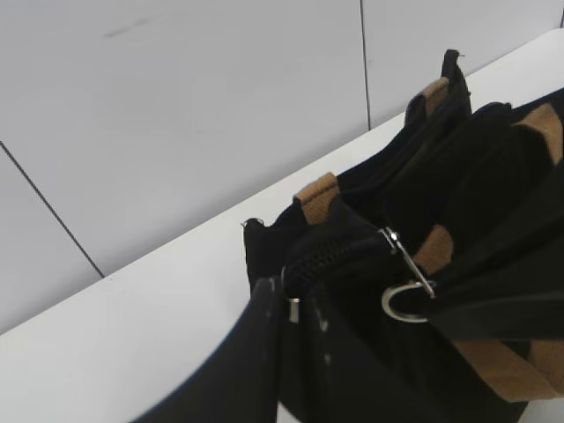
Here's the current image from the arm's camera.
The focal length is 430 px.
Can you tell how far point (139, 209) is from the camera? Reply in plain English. It's about 56.0 cm away.
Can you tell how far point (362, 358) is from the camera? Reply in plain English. It's about 8.0 cm away.
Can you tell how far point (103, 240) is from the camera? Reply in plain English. It's about 54.9 cm away.
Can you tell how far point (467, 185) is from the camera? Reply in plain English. It's about 26.5 cm away.
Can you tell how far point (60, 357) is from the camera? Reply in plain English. It's about 45.4 cm away.
